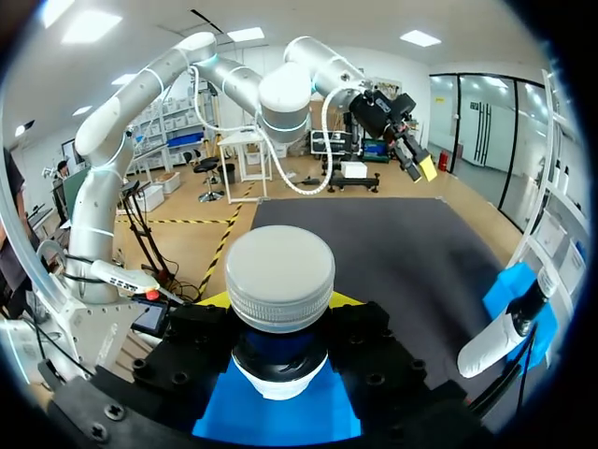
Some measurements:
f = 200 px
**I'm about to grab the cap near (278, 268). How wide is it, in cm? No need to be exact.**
Probably around 4 cm.

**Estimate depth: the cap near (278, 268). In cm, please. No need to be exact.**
Around 7 cm.

